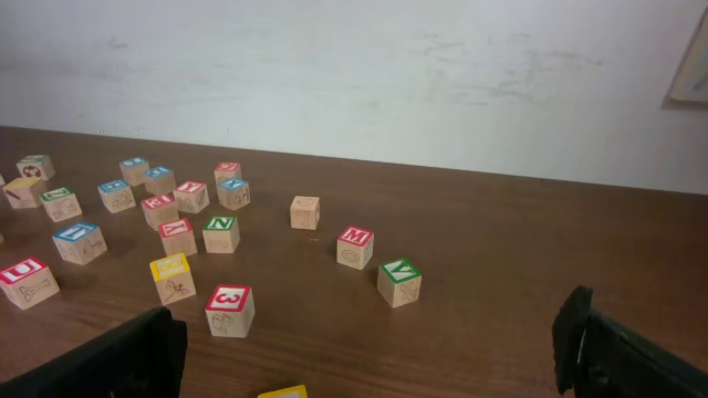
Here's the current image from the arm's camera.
**How far apart are the jaw tips and the cube located at (x=173, y=280)?
1: 0.200 meters
2: 0.280 meters**
2

**Checking: how far is the block located at (x=229, y=305) from my camera right now?
1: 0.290 meters
2: 0.137 meters
3: 0.064 meters**
1

**Give me the side offset to the block located at (x=229, y=305), measured from the fingertips.
1: 0.099 meters to the left
2: 0.099 meters to the right**
1

